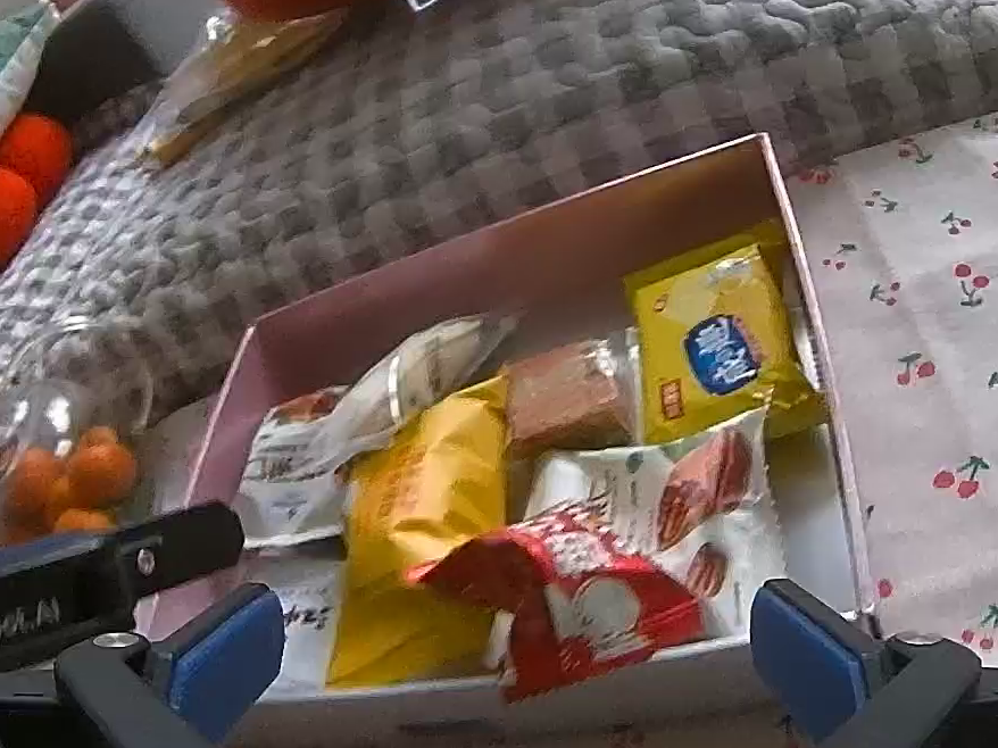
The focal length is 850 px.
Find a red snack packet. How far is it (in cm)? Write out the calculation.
Position in the image: (588, 603)
Edge pixels: (530, 520), (589, 677)
Span in pixels = sqrt((589 - 530)**2 + (677 - 520)**2) = 168 px
Actual span ~ 4.0 cm
Depth = focal length * actual span / span in pixels = 850 * 4.0 / 168 = 20.2 cm
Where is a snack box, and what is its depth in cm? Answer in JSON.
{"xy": [550, 265], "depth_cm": 34.4}
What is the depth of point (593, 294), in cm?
34.6
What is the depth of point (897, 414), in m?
0.250
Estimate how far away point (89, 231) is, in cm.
65.7
